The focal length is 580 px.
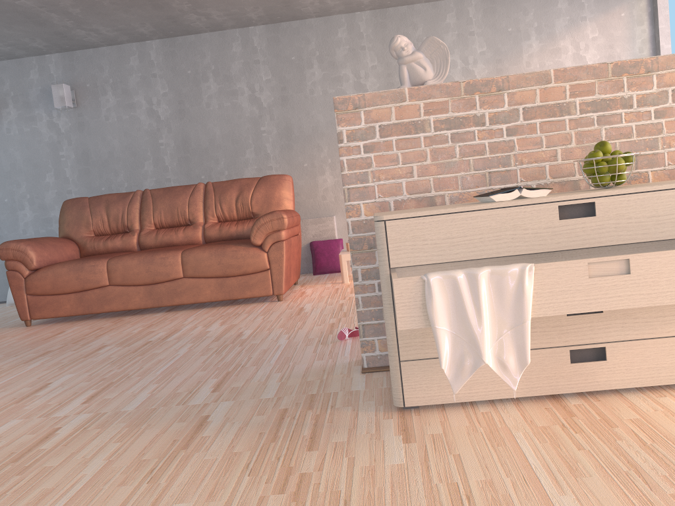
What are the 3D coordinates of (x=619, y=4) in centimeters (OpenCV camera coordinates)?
(266, -234, 551)

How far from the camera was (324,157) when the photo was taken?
19.1 feet

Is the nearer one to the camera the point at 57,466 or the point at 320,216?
the point at 57,466

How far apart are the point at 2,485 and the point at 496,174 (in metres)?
1.85

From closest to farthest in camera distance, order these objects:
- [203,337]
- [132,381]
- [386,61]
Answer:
[132,381], [203,337], [386,61]

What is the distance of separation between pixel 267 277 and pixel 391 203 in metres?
2.15

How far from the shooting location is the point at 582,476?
1303 millimetres

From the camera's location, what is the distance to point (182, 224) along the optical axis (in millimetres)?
4934

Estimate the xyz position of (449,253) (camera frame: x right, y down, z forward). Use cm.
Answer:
(34, 0, 175)

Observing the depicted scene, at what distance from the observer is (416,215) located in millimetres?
1741

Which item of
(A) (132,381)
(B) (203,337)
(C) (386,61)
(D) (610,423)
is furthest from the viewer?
(C) (386,61)

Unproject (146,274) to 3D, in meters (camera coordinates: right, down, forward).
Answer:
(-1.39, 0.16, 4.23)

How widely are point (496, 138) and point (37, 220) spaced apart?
17.7 ft

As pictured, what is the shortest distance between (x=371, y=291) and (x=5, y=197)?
5.31 meters

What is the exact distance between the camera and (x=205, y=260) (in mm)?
4200

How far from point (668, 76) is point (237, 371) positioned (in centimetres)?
201

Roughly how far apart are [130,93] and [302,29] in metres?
1.84

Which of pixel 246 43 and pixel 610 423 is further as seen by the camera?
pixel 246 43

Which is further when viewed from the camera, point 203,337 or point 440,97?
point 203,337

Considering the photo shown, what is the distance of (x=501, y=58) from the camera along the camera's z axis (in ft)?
18.4

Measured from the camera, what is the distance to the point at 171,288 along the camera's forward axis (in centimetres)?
425

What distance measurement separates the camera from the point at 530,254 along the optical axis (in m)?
1.87

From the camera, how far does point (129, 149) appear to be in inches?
234
